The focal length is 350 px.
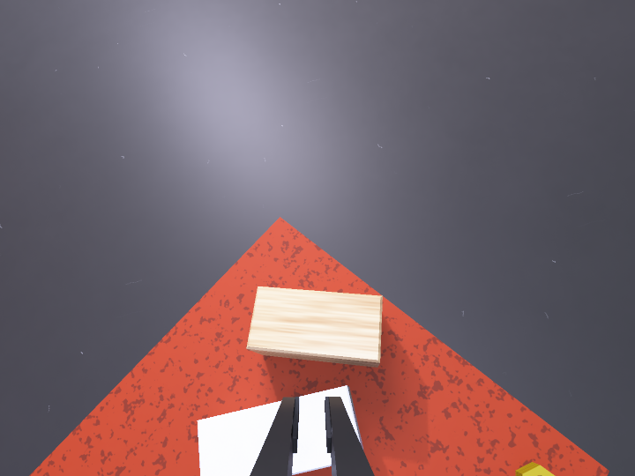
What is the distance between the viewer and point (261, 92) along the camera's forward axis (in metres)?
0.346

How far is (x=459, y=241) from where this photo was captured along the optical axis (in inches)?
10.22

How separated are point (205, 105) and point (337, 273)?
0.220 m

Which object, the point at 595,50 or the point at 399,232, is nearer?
the point at 399,232

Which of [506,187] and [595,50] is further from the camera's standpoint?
[595,50]

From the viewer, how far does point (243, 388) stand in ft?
0.773

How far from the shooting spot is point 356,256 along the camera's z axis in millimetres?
265

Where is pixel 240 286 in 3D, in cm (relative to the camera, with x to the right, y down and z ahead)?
(-5.8, 3.6, 26.6)

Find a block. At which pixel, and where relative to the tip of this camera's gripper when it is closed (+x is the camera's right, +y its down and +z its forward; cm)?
(317, 326), offset (0.2, -1.2, 7.2)

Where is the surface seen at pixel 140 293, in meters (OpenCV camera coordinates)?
(-0.138, 0.044, 0.273)

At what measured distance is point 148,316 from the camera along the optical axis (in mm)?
265

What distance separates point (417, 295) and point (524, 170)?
135 millimetres

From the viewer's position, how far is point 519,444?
0.205 meters

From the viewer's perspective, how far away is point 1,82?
0.402 meters

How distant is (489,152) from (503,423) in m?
0.199

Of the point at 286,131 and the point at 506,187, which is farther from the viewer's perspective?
the point at 286,131

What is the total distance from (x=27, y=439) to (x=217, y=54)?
373 millimetres

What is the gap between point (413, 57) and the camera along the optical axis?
340mm
